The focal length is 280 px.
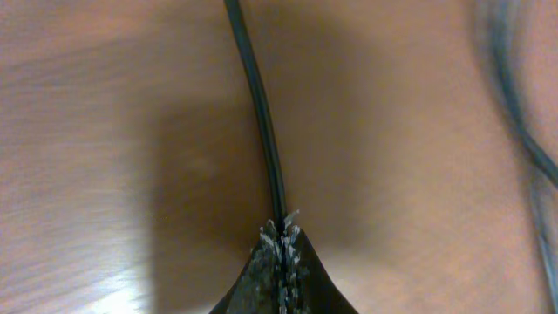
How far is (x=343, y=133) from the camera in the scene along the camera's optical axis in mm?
104

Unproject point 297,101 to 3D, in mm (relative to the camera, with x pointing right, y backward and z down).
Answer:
(8, -101, -19)

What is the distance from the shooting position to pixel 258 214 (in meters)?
0.10

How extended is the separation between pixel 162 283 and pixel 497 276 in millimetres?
133

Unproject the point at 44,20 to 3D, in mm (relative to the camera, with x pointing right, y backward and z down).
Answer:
(-71, -87, -42)

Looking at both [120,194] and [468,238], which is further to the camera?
[468,238]

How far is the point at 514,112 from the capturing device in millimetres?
118

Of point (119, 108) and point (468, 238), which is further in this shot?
point (468, 238)

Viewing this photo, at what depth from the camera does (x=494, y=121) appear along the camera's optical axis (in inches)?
4.58

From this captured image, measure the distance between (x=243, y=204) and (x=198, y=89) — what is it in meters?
0.04

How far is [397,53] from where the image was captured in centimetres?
10.8

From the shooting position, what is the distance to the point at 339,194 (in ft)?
0.34

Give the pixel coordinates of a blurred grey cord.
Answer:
(514, 104)

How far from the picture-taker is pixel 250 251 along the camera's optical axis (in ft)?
0.32

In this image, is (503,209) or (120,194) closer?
(120,194)

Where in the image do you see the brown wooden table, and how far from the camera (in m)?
[78, 131], 0.089 m

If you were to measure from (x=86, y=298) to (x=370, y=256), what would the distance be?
9.8cm

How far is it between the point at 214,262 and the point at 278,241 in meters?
0.02

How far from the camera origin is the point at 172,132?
94 millimetres
